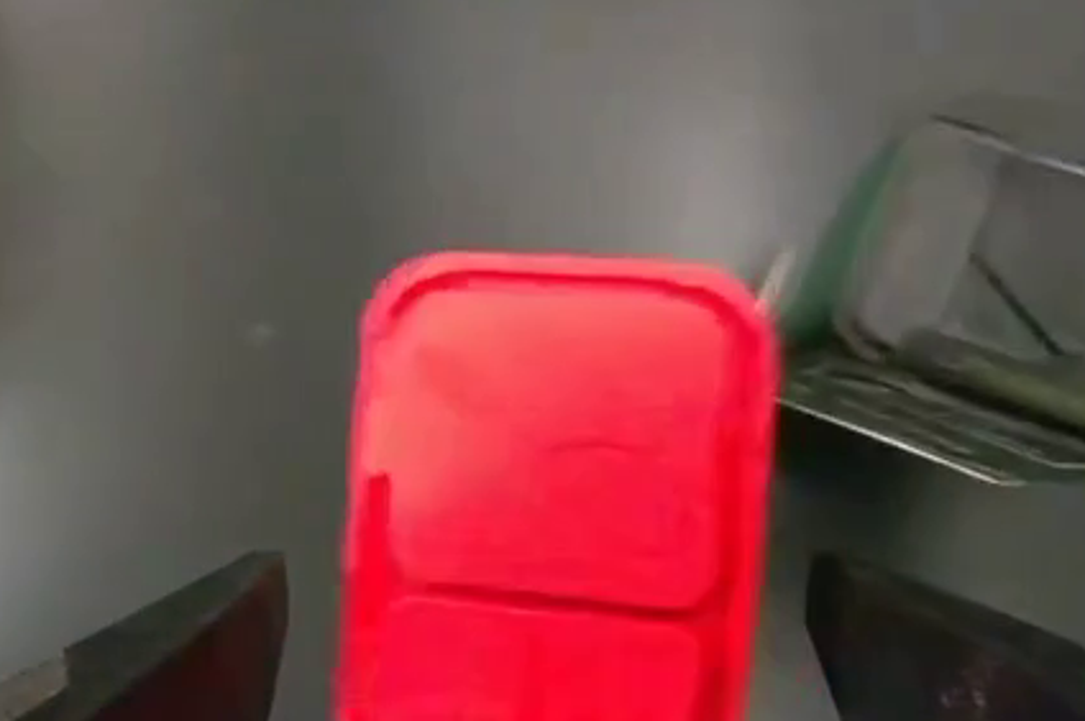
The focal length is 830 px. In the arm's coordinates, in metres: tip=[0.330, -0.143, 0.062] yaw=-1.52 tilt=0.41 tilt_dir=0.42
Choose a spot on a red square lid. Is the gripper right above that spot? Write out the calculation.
Red square lid: pixel (561, 535)
Where the gripper would land: (552, 585)
Offset right in the image ≈ 0.002 m
Offset up in the image ≈ 0.008 m
Image right, in the arm's axes = (cos(yaw), sin(yaw)) = (cos(-1.52), sin(-1.52)) = (0.051, -0.999)
Image up, in the arm's axes = (-sin(yaw), cos(yaw)) = (0.999, 0.051)
Move = offset right × image right + offset up × image up = 0.002 × (0.051, -0.999) + 0.008 × (0.999, 0.051) = (0.008, -0.002) m
Target = tip + move = (0.330, -0.143) + (0.008, -0.002) = (0.338, -0.145) m
Length of the move = √(0.008² + (-0.002)²) = 0.008 m
Lined up (within 0.02 m)? 0.008 < 0.02, so yes
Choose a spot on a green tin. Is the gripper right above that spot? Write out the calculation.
Green tin: pixel (1035, 305)
Where the gripper would land: (552, 585)
Offset right in the image ≈ 0.090 m
Offset up in the image ≈ 0.046 m
Image right, in the arm's axes = (cos(yaw), sin(yaw)) = (cos(-1.52), sin(-1.52)) = (0.051, -0.999)
Image up, in the arm's axes = (-sin(yaw), cos(yaw)) = (0.999, 0.051)
Move = offset right × image right + offset up × image up = 0.090 × (0.051, -0.999) + 0.046 × (0.999, 0.051) = (0.051, -0.088) m
Target = tip + move = (0.330, -0.143) + (0.051, -0.088) = (0.381, -0.231) m
Length of the move = √(0.051² + (-0.088)²) = 0.102 m
Lined up (within 0.02 m)? 0.102 ≥ 0.02, so no
